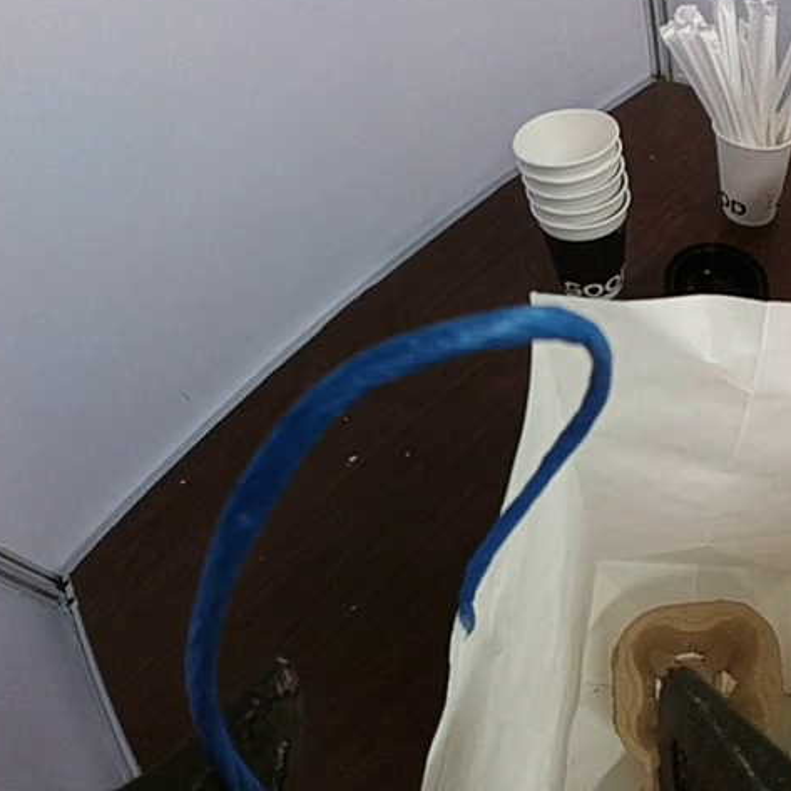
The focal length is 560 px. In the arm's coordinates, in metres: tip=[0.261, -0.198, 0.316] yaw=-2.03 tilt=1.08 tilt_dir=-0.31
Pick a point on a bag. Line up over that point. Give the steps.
Bag: at (785, 457)
Spot straight below the gripper: (596, 742)
Gap right in the image ≈ 0.107 m
Gap up in the image ≈ 0.102 m
Image right, in the arm's axes = (cos(yaw), sin(yaw)) = (cos(-2.03), sin(-2.03)) = (-0.443, -0.896)
Image up, in the arm's axes = (-sin(yaw), cos(yaw)) = (0.896, -0.443)
Move = gap right * image right + gap up * image up = 0.107 * (-0.443, -0.896) + 0.102 * (0.896, -0.443) = (0.044, -0.141) m
New position = tip + move = (0.261, -0.198) + (0.044, -0.141) = (0.305, -0.339) m
Distance to move = sqrt(0.044^2 + (-0.141)^2) = 0.148 m
Already lined up (within 0.02 m)? 0.148 >= 0.02, so no
